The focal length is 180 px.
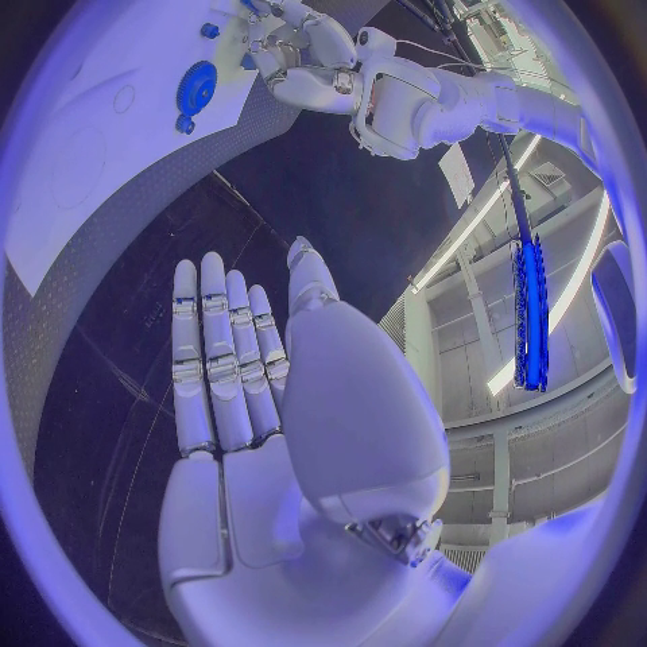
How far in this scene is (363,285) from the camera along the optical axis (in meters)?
1.17

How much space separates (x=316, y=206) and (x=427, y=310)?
2420 millimetres

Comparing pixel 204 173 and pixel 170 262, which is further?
pixel 170 262

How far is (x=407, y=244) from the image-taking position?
3.473 ft

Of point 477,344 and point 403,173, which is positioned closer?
point 403,173

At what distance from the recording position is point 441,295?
2603 mm

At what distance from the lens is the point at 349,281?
1.15 meters

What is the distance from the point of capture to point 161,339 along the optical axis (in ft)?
1.79

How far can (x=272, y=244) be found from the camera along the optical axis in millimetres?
905

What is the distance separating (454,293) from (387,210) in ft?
7.77

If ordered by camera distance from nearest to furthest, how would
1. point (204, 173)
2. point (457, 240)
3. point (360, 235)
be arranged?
point (204, 173) → point (360, 235) → point (457, 240)

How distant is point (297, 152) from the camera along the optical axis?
77.8 centimetres

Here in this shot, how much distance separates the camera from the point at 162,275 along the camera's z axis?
0.56 metres

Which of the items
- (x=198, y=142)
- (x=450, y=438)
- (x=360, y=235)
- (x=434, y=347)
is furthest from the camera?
(x=434, y=347)

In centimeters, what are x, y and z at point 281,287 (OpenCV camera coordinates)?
(-18.6, -14.2, 89.9)

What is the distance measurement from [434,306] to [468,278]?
0.68m

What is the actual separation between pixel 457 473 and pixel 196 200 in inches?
128.94

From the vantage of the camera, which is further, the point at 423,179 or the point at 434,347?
the point at 434,347

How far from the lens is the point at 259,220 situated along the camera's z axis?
88.0cm

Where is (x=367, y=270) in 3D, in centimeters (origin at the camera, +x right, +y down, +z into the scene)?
(31.9, -27.3, 112.9)

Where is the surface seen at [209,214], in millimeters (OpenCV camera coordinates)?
(-508, -406, 705)

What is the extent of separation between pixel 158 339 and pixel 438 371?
10.177 feet

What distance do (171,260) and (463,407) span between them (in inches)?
129.53
